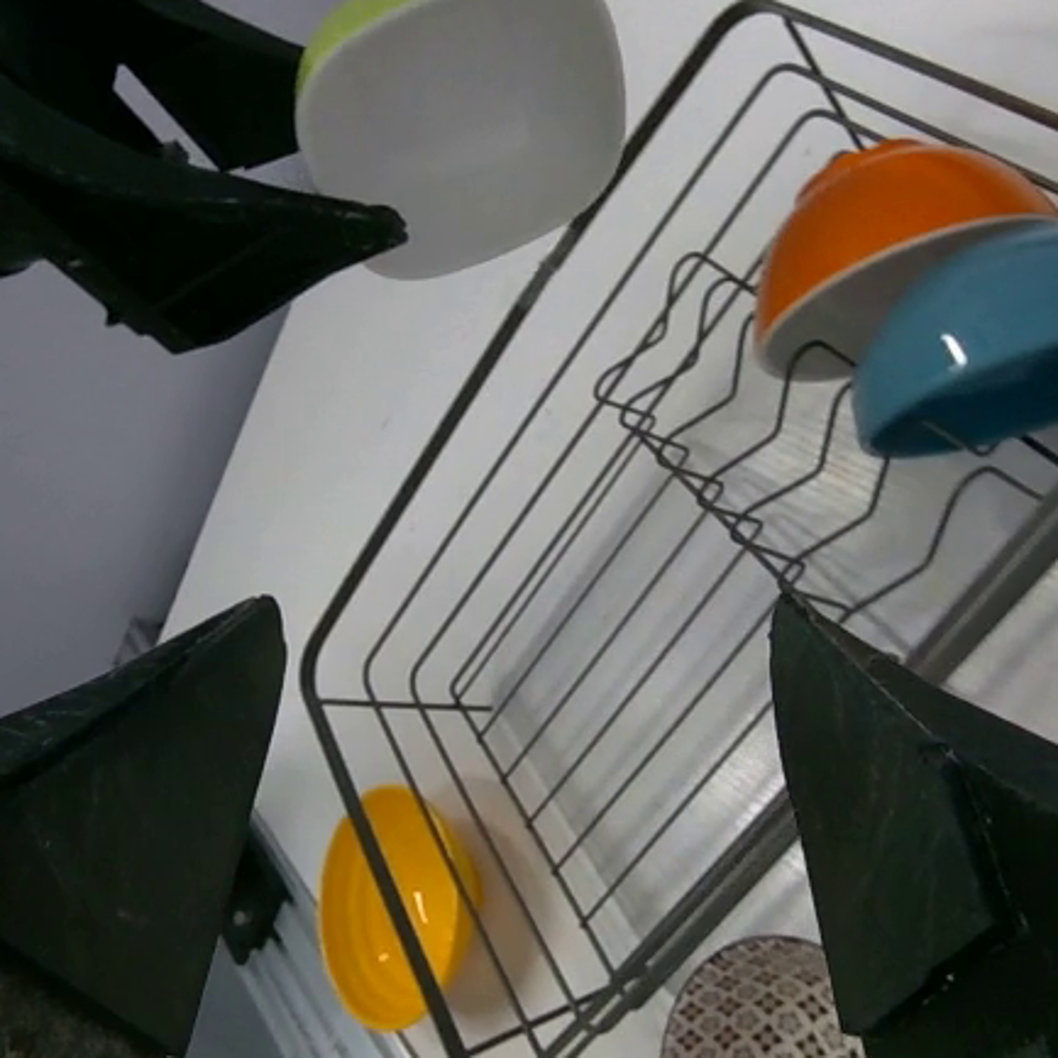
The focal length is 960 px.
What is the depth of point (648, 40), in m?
0.615
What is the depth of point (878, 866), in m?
0.097
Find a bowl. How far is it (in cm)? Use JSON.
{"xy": [458, 84], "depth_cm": 27.0}
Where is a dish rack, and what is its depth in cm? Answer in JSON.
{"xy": [546, 621], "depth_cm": 55.4}
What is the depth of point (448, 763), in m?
0.552
